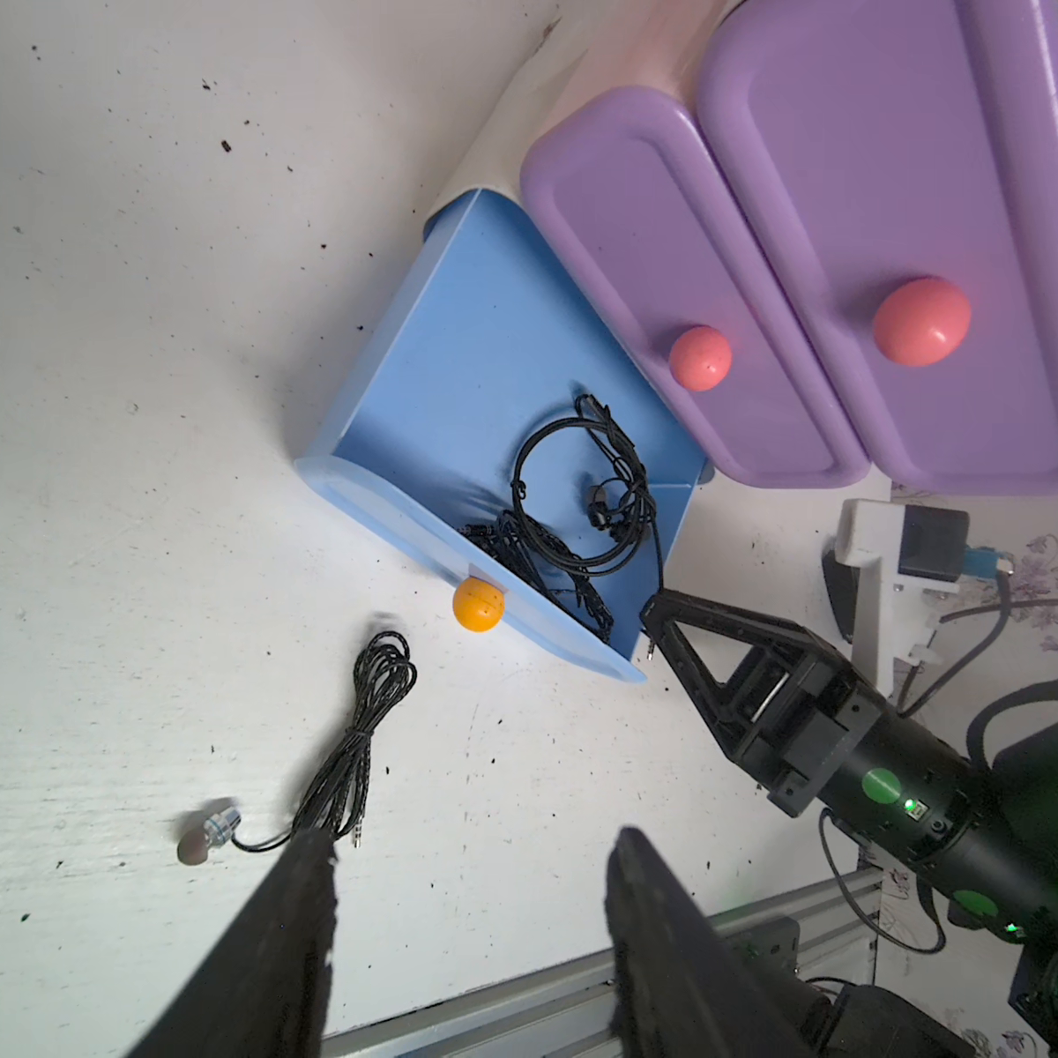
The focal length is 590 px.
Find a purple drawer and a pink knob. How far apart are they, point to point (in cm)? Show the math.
Purple drawer: at (628, 200), depth ~ 19.4 cm
Pink knob: at (921, 321), depth ~ 16.7 cm
Gap across the image ~ 8.8 cm
Depth gap = 19.4 - 16.7 = 2.7 cm
Total distance = sqrt(gap across the image**2 + depth gap**2) = sqrt(8.8**2 + 2.7**2) = 9.2 cm
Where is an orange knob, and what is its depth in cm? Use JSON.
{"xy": [480, 604], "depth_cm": 25.1}
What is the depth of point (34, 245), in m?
0.203
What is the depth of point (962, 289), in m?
0.170
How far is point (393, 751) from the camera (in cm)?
29.1
